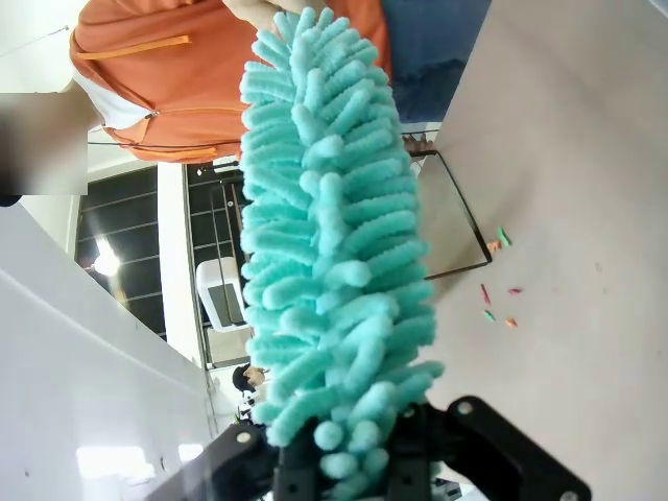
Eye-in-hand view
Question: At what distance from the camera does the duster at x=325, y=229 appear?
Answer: Maybe 10.9 cm.

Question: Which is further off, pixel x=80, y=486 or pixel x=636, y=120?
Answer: Pixel x=80, y=486, I'd say.

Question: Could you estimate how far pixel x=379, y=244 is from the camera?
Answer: The depth is 11.4 cm.

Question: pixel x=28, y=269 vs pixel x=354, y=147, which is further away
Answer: The farther one is pixel x=28, y=269.

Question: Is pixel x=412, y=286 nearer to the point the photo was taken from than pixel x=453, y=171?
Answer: yes

